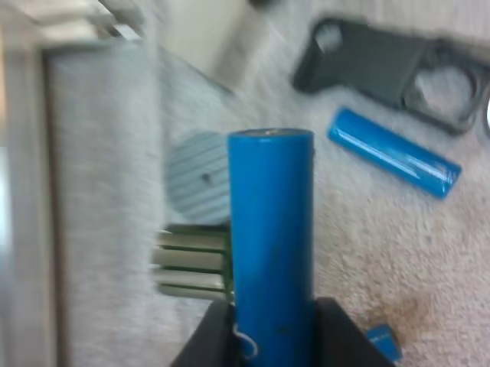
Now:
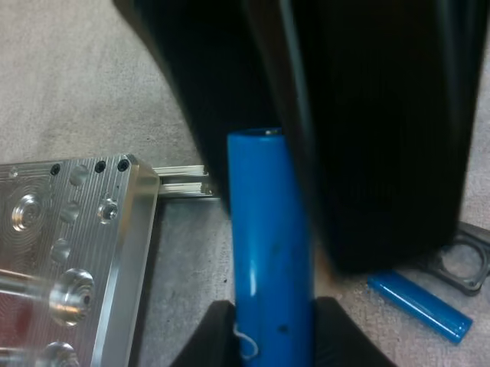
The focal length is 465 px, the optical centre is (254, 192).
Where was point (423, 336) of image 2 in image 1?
[398, 193]
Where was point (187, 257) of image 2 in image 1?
[97, 131]
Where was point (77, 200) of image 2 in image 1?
out of view
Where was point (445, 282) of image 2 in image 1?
[426, 122]
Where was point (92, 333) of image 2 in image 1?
out of view
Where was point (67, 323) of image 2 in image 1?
out of view
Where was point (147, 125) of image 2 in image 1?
out of view
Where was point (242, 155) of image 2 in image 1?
moved
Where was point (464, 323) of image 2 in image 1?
[450, 172]
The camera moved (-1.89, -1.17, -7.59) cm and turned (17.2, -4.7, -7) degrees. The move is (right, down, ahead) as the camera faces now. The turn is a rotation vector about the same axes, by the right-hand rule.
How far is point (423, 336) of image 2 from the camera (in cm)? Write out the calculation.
Match in image 1: (398, 193)
Lens distortion: small
Without the rotation = (398, 193) rotated by (-17.2, 4.7, 7) degrees = (440, 361)
Parallax in y = 361 − 336 = 25 px
Pixels from centre = 361 − 192 = 169 px
Depth = (focal length × move down − pixels from centre × move ahead) ÷ parallax = (465 × (-1.17) − 169 × (-7.59)) ÷ 25 = (-544.05 − (-1282.71)) ÷ 25 = 738.66 ÷ 25 = 29.5 cm
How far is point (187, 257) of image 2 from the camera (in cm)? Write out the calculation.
Match in image 1: (97, 131)
Lens distortion: small
Without the rotation = (97, 131) rotated by (-17.2, 4.7, 7) degrees = (138, 255)
Parallax in x = 138 − 187 = -49 px
Pixels from centre = 138 − 254 = -116 px
Depth = (focal length × move right − pixels from centre × move ahead) ÷ parallax = (465 × (-1.89) − (-116) × (-7.59)) ÷ (-49) = (-878.85 − 880.44) ÷ (-49) = -1759.29 ÷ (-49) = 35.9 cm
